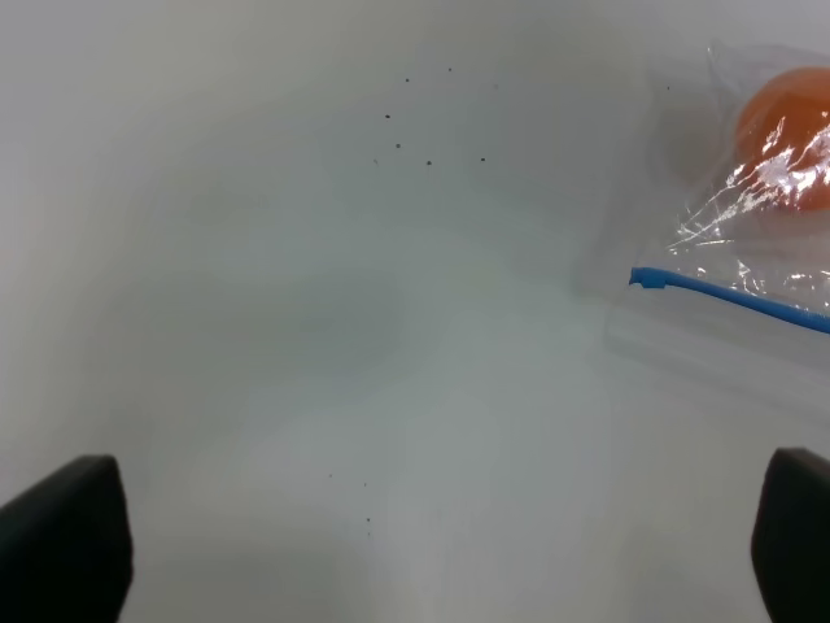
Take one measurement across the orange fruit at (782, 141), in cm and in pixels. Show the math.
True size ≈ 7.7 cm
Edges: (782, 74), (782, 208)
Apparent size = 208 - 74 = 134 px
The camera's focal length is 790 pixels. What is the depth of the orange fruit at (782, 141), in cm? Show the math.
Depth = focal length × true size / apparent size = 790 × 7.7 / 134 = 45.4 cm
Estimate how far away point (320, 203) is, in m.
0.455
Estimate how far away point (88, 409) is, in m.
0.405
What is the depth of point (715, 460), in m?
0.407
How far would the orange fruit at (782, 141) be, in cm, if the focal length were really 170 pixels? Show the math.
Depth = focal length × true size / apparent size = 170 × 7.7 / 134 = 9.8 cm
